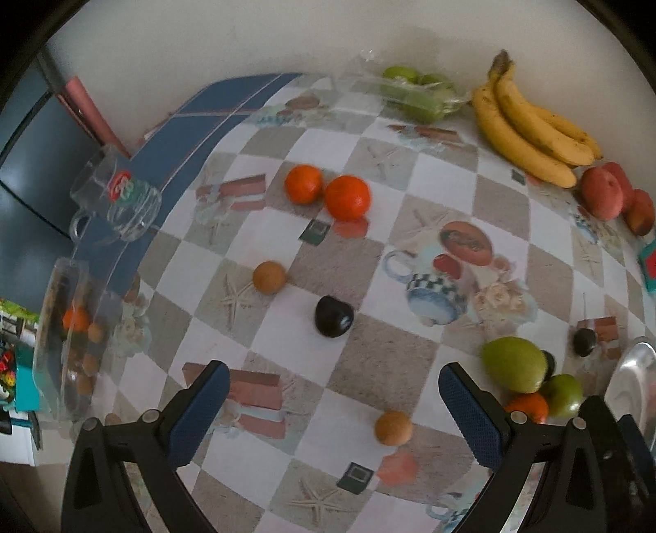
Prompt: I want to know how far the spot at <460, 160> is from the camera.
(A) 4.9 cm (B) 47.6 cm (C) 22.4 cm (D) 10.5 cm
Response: C

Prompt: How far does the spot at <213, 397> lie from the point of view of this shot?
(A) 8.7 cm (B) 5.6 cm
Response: A

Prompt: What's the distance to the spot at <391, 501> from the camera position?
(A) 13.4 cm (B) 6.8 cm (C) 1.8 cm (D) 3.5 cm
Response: A

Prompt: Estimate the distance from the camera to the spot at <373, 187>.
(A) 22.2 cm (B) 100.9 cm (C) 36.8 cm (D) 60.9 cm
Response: A

